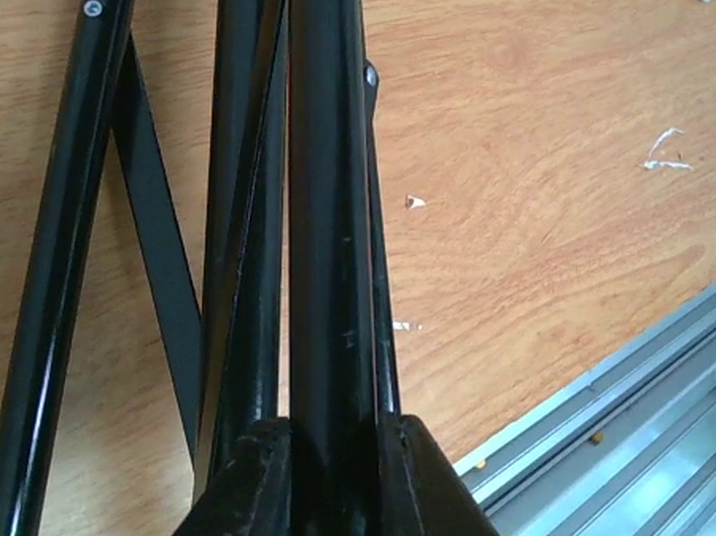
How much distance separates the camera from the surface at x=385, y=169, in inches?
9 in
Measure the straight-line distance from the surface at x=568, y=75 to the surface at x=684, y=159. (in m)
0.10 m
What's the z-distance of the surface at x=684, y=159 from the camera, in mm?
336 mm
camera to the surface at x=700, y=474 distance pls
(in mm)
324 mm
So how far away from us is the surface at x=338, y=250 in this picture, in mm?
90 mm
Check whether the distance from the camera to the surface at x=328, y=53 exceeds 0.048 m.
yep
